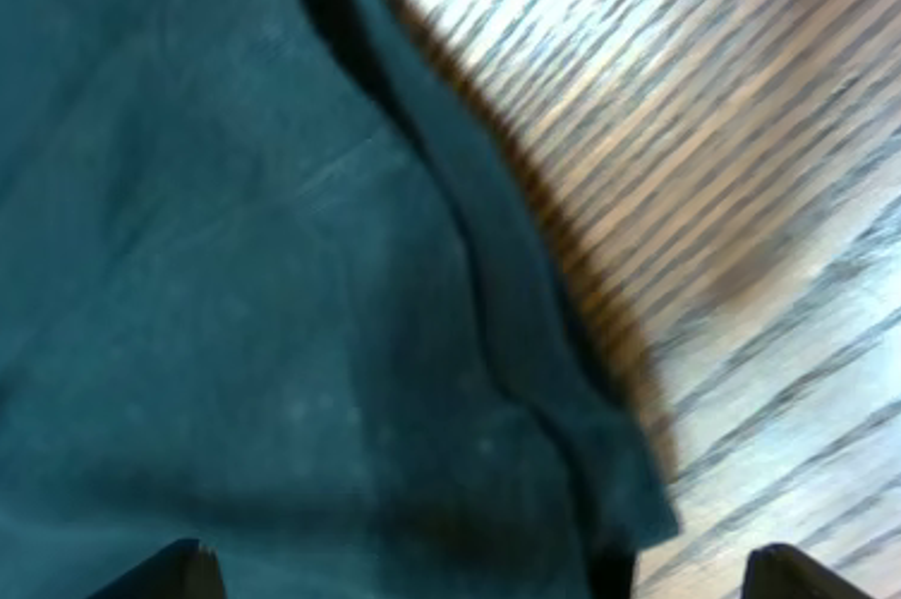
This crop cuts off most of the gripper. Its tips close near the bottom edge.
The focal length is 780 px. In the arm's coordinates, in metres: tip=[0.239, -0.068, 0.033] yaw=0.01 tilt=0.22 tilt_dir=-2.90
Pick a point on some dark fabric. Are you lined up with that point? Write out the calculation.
Dark fabric: at (142, 305)
Spot straight below the gripper: (532, 395)
Gap right in the image ≈ -0.074 m
Gap up in the image ≈ 0.007 m
Image right, in the arm's axes = (cos(yaw), sin(yaw)) = (cos(0.01), sin(0.01)) = (1.000, 0.010)
Image up, in the arm's axes = (-sin(yaw), cos(yaw)) = (-0.010, 1.000)
Move = gap right · image right + gap up · image up = -0.074 · (1.000, 0.010) + 0.007 · (-0.010, 1.000) = (-0.074, 0.006) m
New position = tip + move = (0.239, -0.068) + (-0.074, 0.006) = (0.165, -0.062) m
Distance to move = √((-0.074)² + 0.006²) = 0.074 m
Lined up (within 0.02 m)? 0.074 ≥ 0.02, so no
